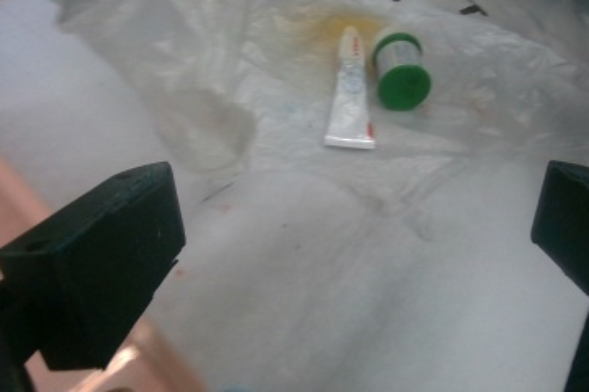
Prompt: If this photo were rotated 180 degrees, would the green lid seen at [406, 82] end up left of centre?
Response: Yes.

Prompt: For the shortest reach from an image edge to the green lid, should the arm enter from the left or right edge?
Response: Right.

